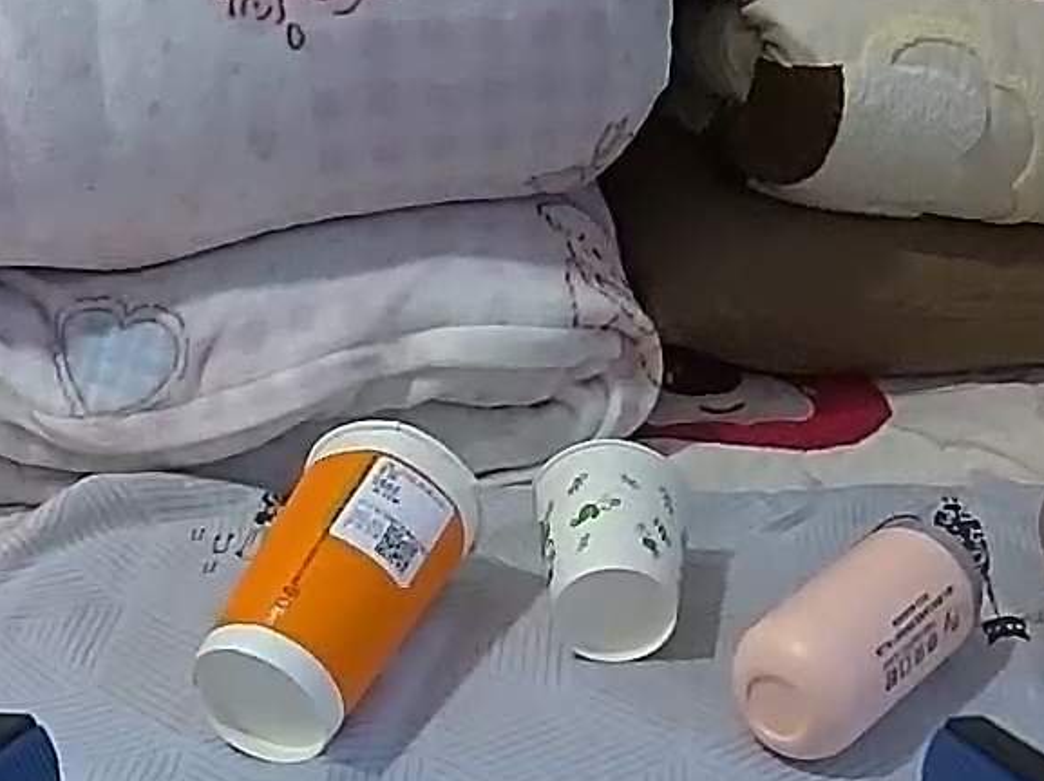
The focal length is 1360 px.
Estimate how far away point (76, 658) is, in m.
0.566
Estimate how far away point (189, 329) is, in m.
0.676
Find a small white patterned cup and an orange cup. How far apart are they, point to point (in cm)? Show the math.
Small white patterned cup: pixel (605, 492), depth ≈ 58.7 cm
Orange cup: pixel (373, 525), depth ≈ 54.3 cm
Difference across the image ≈ 9.8 cm
Depth difference = 58.7 − 54.3 = 4.4 cm
Straight-line distance = √(difference across the image² + depth difference²) = √(9.8² + 4.4²) = 10.7 cm
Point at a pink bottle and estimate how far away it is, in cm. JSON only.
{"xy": [825, 664], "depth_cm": 49.4}
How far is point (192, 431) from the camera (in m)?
0.671
